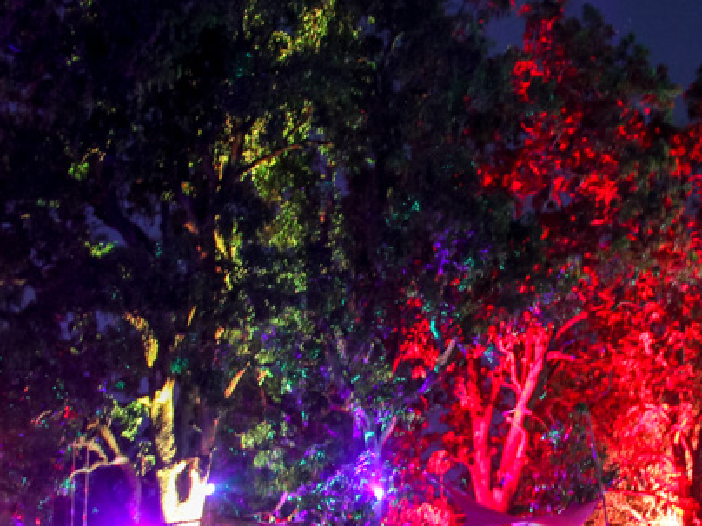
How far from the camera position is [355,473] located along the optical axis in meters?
26.3

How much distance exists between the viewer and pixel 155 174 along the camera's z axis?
2323 centimetres

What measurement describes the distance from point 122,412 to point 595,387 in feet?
33.4

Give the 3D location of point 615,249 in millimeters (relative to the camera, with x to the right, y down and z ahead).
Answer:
(5505, -315, 25590)

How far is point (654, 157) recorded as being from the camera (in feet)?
85.0

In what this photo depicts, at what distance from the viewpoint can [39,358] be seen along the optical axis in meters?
25.2

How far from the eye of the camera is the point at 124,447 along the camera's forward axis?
27510mm

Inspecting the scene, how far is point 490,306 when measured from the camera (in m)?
25.3

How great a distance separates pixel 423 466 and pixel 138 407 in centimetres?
690

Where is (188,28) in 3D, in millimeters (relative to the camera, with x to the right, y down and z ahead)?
(-2720, -3987, 22521)

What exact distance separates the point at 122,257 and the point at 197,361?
2300 mm

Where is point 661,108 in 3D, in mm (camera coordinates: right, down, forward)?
(6806, -3421, 27128)

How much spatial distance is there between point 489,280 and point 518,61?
5745 mm

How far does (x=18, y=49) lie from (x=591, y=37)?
11.7m

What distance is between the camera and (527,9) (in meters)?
28.2

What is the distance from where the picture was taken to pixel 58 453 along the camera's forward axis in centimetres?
2902

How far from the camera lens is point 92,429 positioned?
86.9ft

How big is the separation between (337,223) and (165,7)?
512 centimetres
